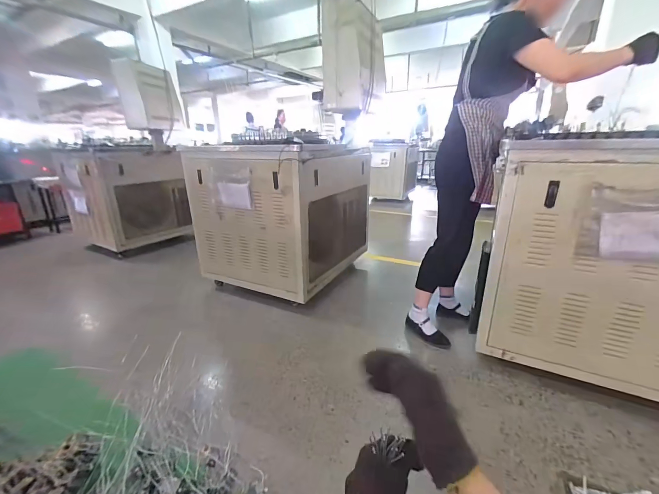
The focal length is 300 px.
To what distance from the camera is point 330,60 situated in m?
1.345

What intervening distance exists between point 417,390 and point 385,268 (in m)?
2.608

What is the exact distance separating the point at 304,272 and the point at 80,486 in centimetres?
109.5

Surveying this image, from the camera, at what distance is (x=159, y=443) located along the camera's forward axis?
35.20 inches

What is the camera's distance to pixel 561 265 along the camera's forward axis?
100.8 cm

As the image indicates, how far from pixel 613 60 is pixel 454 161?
54.6cm

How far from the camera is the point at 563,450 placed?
0.915m

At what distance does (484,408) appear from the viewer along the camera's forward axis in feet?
3.531

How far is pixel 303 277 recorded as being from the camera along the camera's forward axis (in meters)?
1.599

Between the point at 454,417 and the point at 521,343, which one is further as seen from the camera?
the point at 521,343

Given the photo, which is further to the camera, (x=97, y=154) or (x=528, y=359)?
(x=97, y=154)

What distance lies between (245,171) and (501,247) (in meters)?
1.162

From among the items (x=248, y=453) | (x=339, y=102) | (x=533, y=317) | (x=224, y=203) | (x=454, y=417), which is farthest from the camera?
(x=224, y=203)

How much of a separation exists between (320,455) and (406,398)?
0.791 m

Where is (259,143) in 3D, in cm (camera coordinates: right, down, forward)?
(-36.7, -54.5, 155.9)

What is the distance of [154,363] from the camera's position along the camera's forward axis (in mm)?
1178

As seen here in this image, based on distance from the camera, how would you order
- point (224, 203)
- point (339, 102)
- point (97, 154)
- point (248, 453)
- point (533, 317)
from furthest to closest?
point (97, 154) → point (224, 203) → point (339, 102) → point (533, 317) → point (248, 453)

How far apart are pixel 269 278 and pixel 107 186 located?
1.584 metres

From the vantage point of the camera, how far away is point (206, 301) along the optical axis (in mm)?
1631

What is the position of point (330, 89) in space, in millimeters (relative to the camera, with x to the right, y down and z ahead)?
(0, -743, 1401)

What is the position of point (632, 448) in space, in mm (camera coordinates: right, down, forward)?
(931, 619, 915)

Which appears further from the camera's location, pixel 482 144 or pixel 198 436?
pixel 482 144

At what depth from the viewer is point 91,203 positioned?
2.141m
